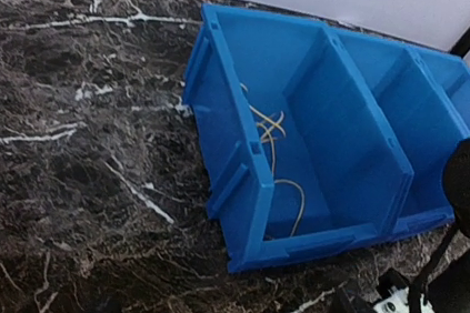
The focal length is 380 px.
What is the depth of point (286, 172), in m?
0.406
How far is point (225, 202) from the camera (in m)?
0.318
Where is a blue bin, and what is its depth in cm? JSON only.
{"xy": [270, 62], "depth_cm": 43.9}
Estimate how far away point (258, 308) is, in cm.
30.4
